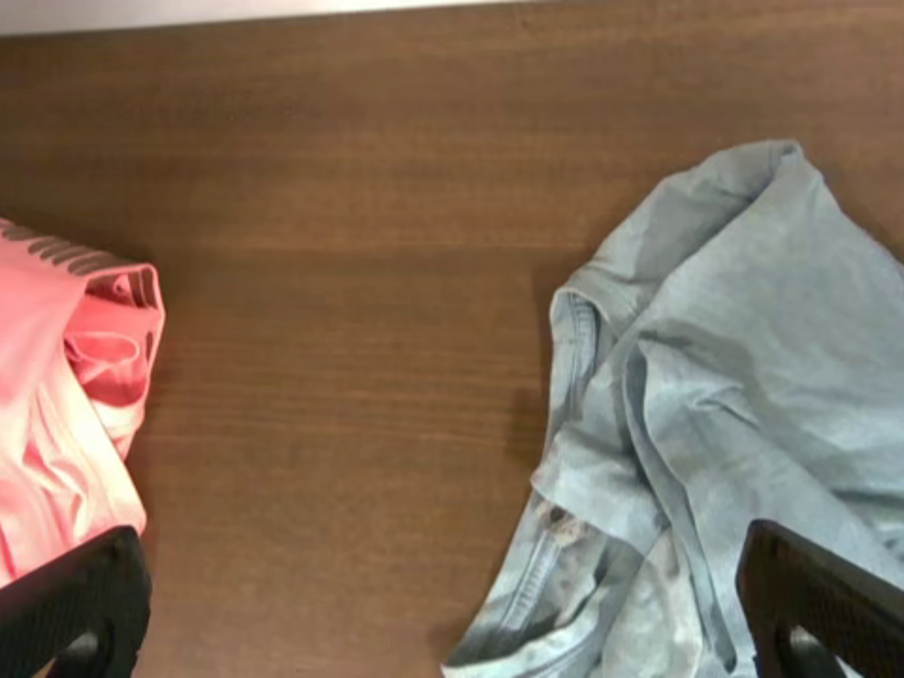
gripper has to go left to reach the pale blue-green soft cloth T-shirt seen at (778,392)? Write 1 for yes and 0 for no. 0
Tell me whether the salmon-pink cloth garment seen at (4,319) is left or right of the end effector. left
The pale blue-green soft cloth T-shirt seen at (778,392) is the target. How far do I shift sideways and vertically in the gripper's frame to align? 15.2 cm to the right, then 7.2 cm down
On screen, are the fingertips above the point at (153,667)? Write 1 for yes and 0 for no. 1
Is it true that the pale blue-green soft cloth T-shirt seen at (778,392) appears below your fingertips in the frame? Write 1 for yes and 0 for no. 0
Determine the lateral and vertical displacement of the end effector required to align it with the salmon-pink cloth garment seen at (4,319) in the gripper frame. 20.8 cm to the left, then 4.4 cm down
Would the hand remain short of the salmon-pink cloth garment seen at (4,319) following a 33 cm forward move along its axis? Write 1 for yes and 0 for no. 0
